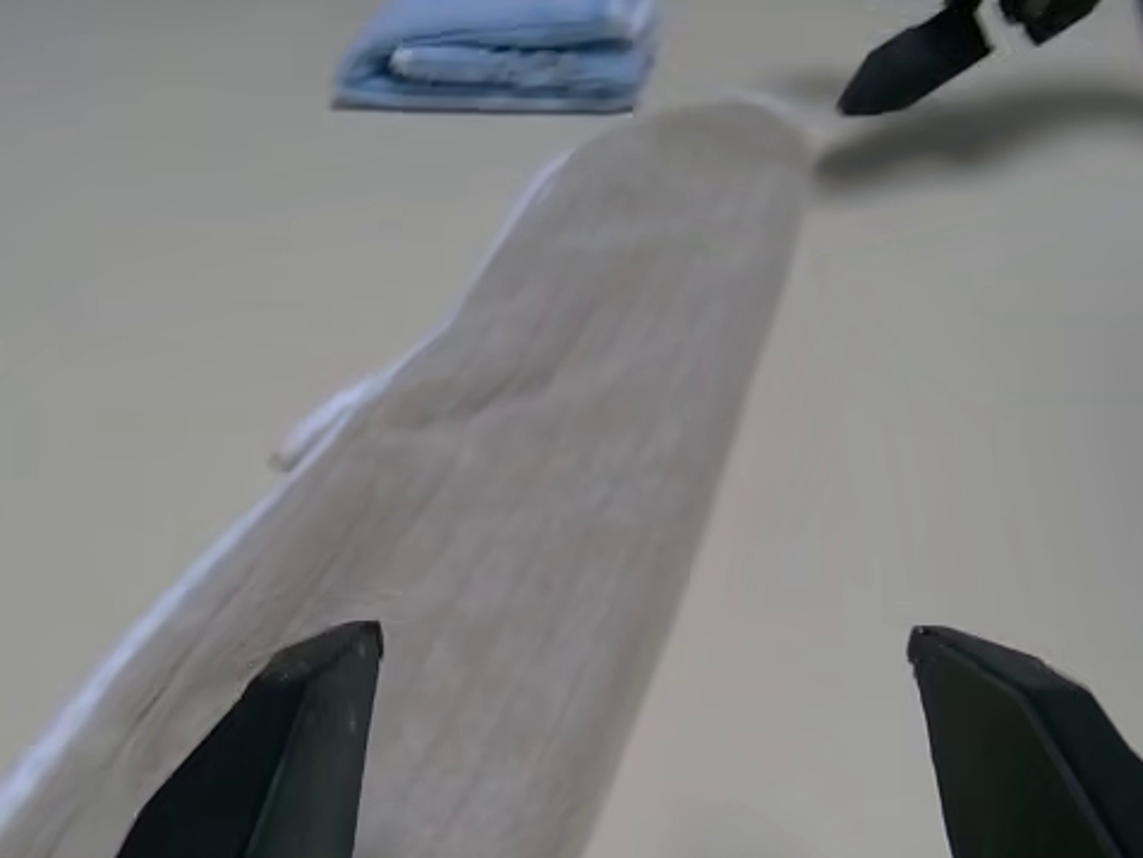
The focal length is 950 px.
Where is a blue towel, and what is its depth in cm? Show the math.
Pixel: (559, 44)
Opposite edges: (355, 43), (652, 43)
Size in pixels = 652 - 355 = 297 px
True size: about 15.9 cm
Depth = focal length * true size / size in pixels = 950 * 15.9 / 297 = 50.9 cm
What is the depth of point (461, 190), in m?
0.449
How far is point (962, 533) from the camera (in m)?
0.286
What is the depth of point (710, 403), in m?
0.326
